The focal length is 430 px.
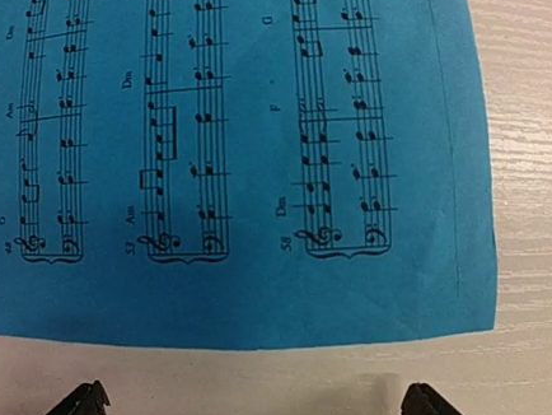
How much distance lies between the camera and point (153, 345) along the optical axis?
113mm

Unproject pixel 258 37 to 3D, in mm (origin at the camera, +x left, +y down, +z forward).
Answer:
(4, -46, 112)

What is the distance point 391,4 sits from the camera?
11.0cm

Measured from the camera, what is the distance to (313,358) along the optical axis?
0.365 feet

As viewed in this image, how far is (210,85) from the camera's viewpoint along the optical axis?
0.11 meters

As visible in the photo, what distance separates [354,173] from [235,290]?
0.142 ft

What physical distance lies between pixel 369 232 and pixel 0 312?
0.11 m

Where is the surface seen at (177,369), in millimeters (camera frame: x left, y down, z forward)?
(27, 45, 113)

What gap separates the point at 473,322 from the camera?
110 millimetres

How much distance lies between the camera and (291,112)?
0.11 meters

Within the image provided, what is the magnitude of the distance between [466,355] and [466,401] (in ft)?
0.05

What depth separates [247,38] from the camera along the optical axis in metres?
0.11

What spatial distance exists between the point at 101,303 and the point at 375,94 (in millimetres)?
95

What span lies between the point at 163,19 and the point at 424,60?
75 millimetres

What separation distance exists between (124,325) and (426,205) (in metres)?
0.09

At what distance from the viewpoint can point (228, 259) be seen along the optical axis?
112 mm

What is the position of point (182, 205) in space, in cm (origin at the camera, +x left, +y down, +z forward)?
(2.5, 0.0, 11.2)

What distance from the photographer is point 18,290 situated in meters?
0.11
